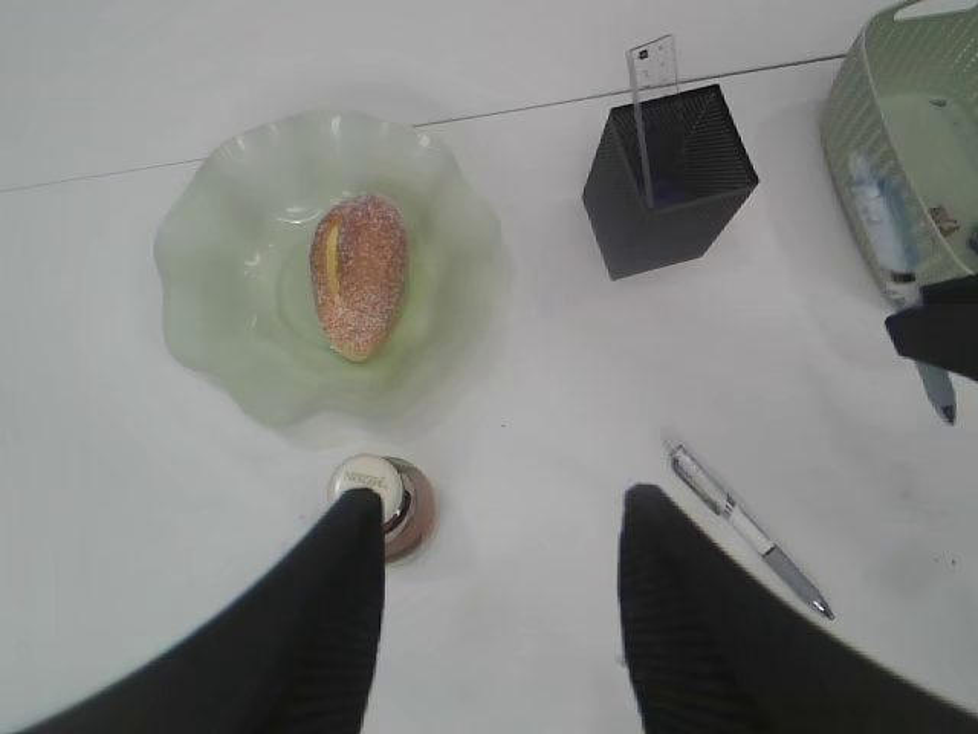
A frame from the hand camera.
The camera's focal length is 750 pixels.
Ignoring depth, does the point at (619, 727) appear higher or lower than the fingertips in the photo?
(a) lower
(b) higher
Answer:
a
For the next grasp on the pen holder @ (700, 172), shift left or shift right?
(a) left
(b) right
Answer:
b
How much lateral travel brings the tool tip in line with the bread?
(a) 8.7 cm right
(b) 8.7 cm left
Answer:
b
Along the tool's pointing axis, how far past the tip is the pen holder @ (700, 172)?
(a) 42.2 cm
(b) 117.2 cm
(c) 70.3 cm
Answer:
a
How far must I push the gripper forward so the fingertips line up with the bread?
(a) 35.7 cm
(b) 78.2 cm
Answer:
a
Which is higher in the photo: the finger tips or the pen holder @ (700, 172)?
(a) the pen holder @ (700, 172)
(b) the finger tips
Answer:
a
